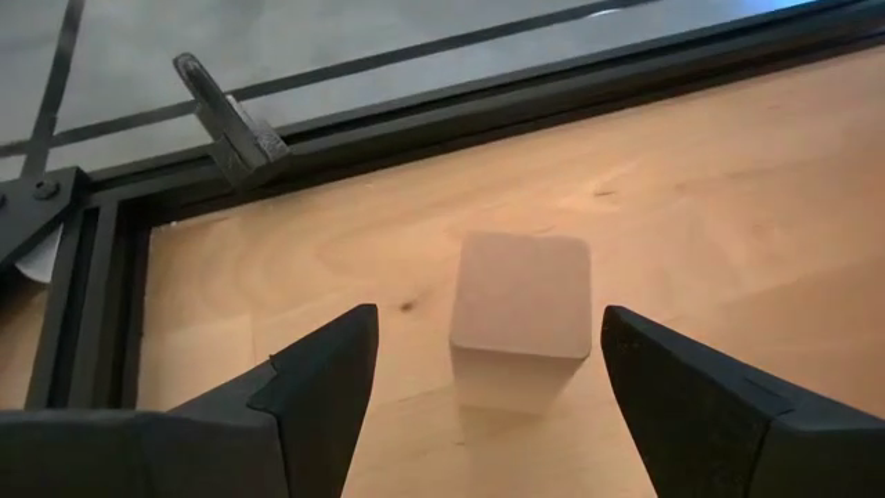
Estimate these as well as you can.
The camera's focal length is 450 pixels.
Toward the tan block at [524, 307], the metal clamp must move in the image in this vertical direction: down.
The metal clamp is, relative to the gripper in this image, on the left.
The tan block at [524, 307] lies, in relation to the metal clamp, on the right side of it in the image.
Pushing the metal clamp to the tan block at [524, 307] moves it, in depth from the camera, closer
